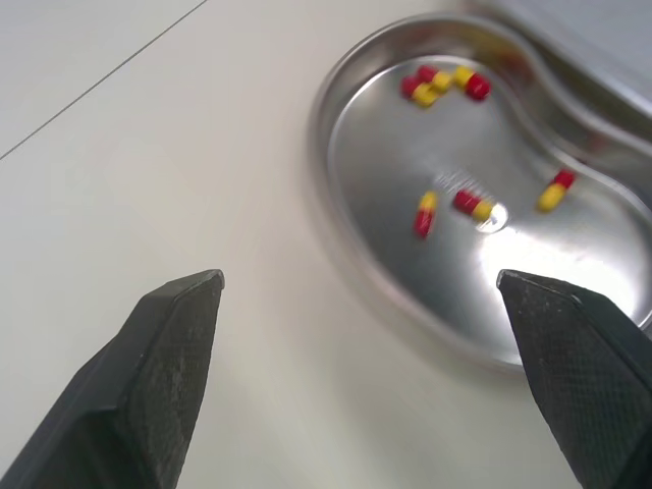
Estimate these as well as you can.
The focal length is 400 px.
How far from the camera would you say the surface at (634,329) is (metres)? 0.066
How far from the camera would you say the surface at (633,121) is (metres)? 0.162
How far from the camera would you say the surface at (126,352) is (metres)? 0.061
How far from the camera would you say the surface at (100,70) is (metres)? 0.264
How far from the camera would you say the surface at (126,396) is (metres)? 0.055
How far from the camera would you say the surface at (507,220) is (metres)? 0.182
